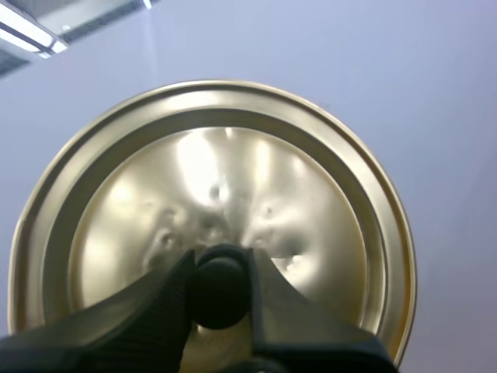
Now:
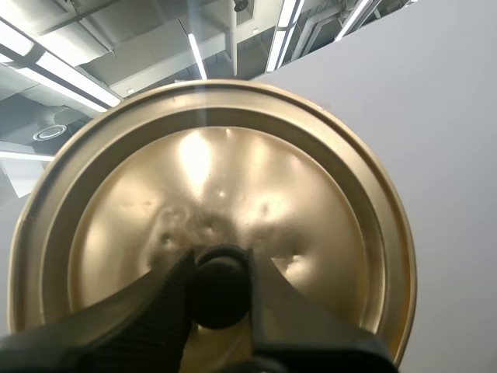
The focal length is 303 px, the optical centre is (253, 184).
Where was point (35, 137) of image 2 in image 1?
out of view
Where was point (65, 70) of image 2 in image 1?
out of view
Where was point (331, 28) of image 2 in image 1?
out of view
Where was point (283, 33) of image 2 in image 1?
out of view
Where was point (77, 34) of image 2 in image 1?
out of view
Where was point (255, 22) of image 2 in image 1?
out of view
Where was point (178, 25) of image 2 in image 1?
out of view
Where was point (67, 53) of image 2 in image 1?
out of view
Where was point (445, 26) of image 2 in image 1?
out of view
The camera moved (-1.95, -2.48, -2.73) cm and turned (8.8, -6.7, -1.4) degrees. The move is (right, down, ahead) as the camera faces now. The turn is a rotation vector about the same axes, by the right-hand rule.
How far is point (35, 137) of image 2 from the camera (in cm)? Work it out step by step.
Same point in image 1: out of view, so can't triangulate
Depth: about 254.4 cm
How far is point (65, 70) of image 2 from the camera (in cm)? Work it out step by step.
Same point in image 1: out of view, so can't triangulate
Depth: about 155.2 cm
